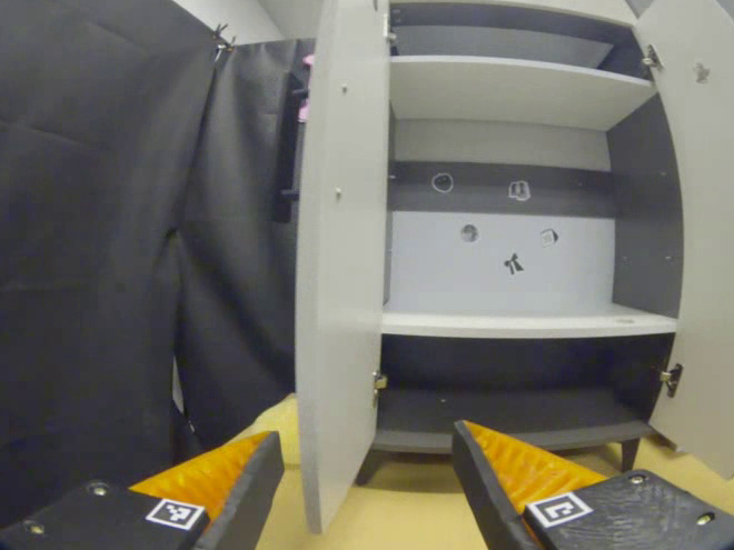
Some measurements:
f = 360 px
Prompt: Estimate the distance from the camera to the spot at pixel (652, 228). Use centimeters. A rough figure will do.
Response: The depth is 52 cm.

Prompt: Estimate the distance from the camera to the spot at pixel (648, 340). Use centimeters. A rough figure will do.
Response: The depth is 49 cm.

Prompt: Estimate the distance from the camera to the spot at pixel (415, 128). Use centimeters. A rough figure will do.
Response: The depth is 77 cm.

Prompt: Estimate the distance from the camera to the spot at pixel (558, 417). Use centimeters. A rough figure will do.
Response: The depth is 51 cm.

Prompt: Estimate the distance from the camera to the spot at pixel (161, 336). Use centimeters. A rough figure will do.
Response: The depth is 94 cm.

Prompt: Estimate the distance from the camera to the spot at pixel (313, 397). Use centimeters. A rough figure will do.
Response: The depth is 24 cm.

